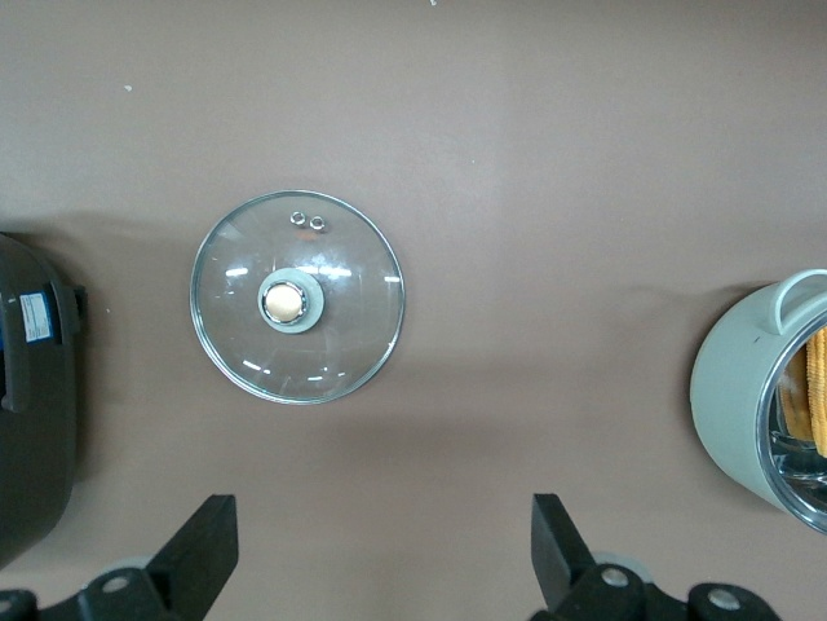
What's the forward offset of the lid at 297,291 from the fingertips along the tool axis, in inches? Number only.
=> 13.6
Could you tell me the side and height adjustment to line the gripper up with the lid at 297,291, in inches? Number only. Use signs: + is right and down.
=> (-4.3, -2.2)
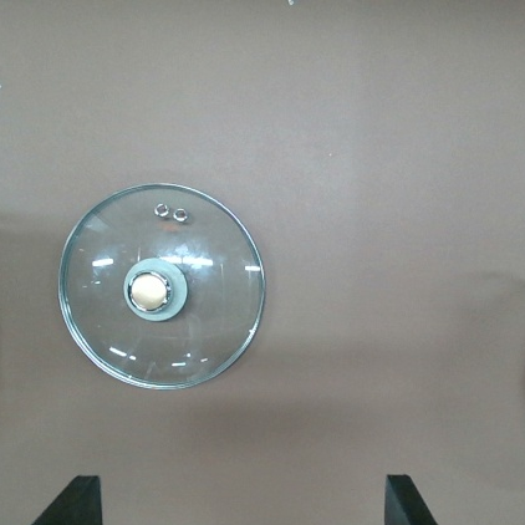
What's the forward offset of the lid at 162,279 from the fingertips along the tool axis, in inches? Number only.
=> 13.7
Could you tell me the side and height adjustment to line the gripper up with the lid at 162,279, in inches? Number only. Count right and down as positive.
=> (-4.3, -2.3)
